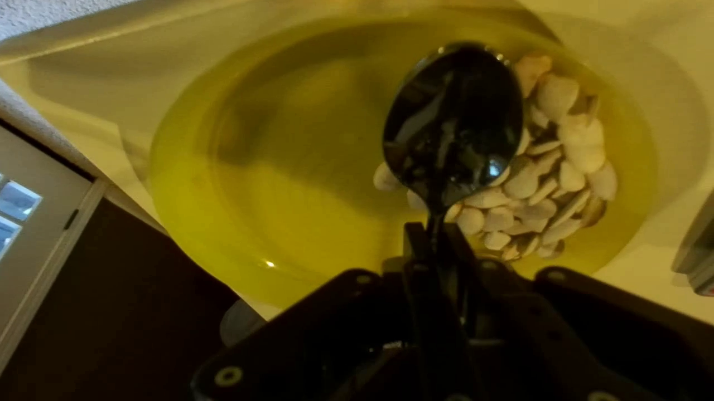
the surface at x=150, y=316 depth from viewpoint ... 2006 millimetres
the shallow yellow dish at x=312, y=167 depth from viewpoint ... 164 millimetres
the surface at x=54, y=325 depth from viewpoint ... 1655 millimetres
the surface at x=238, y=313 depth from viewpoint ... 1683 millimetres
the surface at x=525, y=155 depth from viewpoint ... 146 millimetres
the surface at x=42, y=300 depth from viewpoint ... 1644 millimetres
